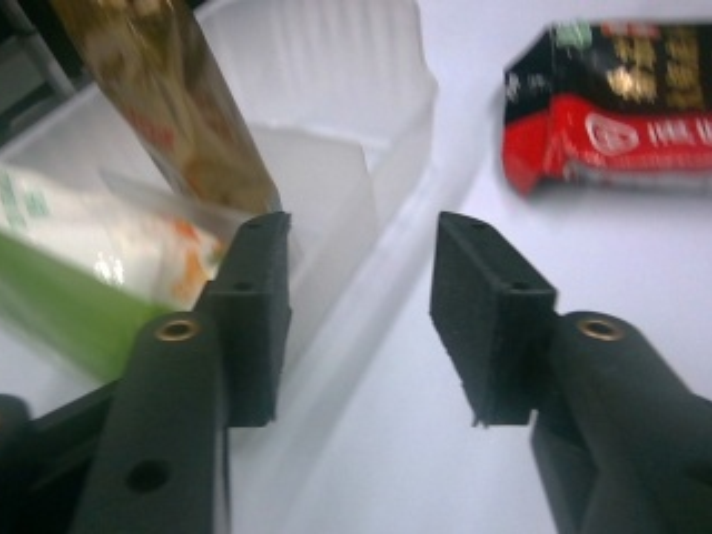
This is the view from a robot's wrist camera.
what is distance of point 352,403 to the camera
About 208 millimeters.

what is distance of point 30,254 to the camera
About 117 millimeters.

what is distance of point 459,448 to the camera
About 189 millimeters.

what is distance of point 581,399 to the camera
About 67 millimeters.

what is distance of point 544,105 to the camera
About 273 millimeters.

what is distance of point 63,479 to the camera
About 62 millimeters.

